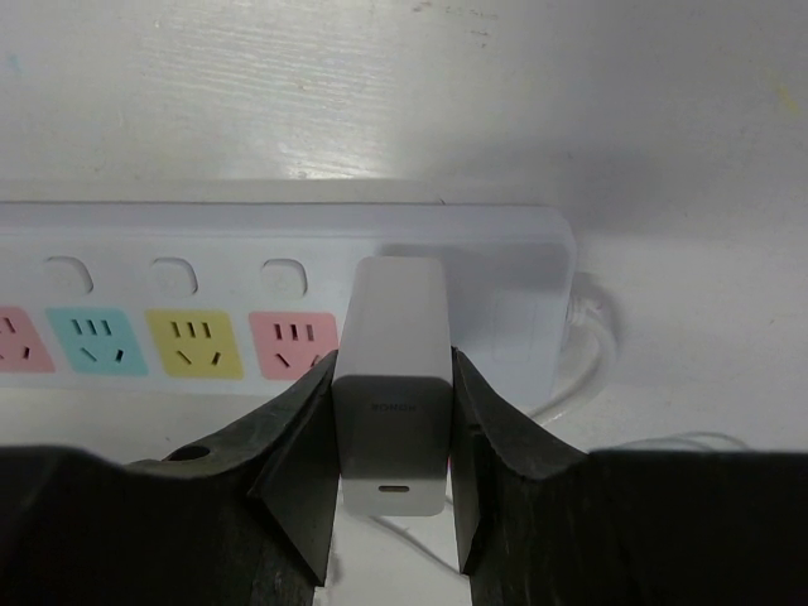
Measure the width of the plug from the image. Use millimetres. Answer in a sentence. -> That'd be about 28 millimeters.
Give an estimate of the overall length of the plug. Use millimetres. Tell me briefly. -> 77 millimeters or so.
